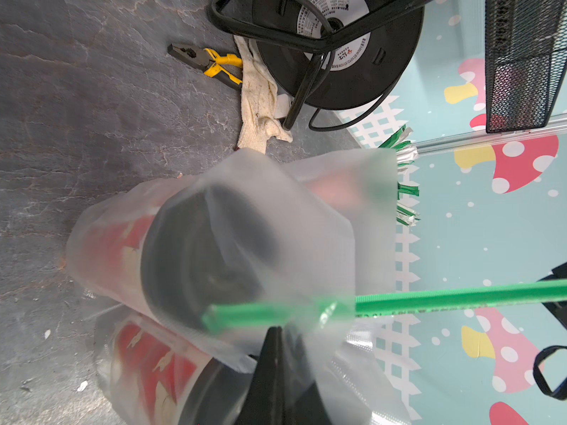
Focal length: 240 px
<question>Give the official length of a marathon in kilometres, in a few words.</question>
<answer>42.195 kilometres</answer>
<question>What is the depth value of the spot at column 66, row 312 in mm? Return JSON.</question>
<answer>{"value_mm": 217}</answer>
<question>For my depth test, please say which of the spot at column 303, row 65 and the spot at column 181, row 59 is the farther object. Return JSON.</question>
<answer>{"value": "spot at column 303, row 65"}</answer>
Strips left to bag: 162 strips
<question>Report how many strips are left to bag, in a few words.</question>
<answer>162 strips</answer>
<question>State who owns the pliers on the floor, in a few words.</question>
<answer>Can't tell from the photo.</answer>
<question>Could you estimate how far the off-white knitted cloth seen at column 258, row 100 is from the camera in mm? Return JSON.</question>
<answer>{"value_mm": 390}</answer>
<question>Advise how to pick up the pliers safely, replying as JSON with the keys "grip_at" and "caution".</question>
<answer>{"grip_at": "the handles", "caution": "keep the jaws closed and pointed away from people"}</answer>
<question>Compare the depth of the spot at column 511, row 183 and the spot at column 348, row 105. Which is farther? Return JSON.</question>
<answer>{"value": "spot at column 511, row 183"}</answer>
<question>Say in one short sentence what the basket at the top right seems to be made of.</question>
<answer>It seems to be made of metal mesh.</answer>
